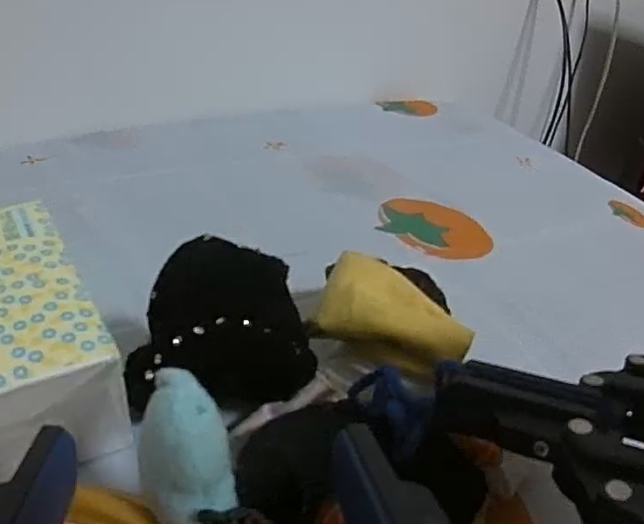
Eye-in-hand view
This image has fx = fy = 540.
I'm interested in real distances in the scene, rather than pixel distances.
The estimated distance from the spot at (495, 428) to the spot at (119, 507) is 10 cm.
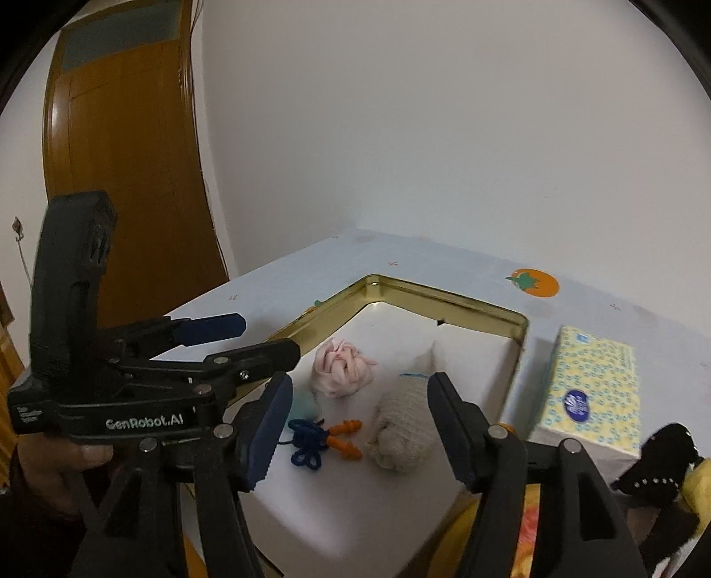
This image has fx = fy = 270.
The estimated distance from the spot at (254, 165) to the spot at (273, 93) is 32 cm.
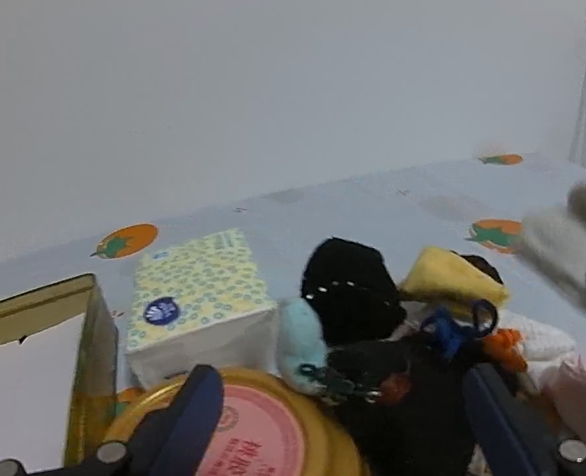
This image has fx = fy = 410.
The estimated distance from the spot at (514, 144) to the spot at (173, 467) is 73 cm.
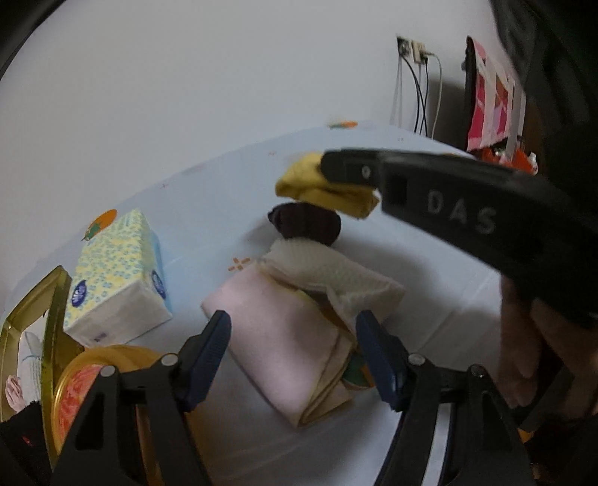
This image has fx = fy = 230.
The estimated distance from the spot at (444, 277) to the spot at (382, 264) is 6 cm.
